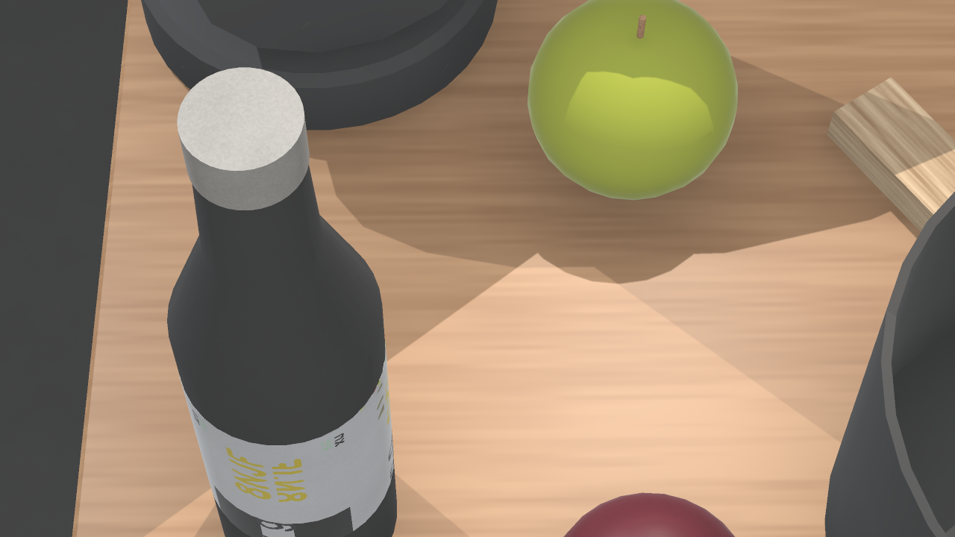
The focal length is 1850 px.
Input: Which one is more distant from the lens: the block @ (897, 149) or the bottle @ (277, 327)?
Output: block
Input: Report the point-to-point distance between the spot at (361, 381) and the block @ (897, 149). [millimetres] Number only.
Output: 274
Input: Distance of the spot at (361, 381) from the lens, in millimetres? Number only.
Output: 515
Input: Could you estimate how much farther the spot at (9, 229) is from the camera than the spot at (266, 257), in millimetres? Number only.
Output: 1133
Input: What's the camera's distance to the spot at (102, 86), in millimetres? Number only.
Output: 1675
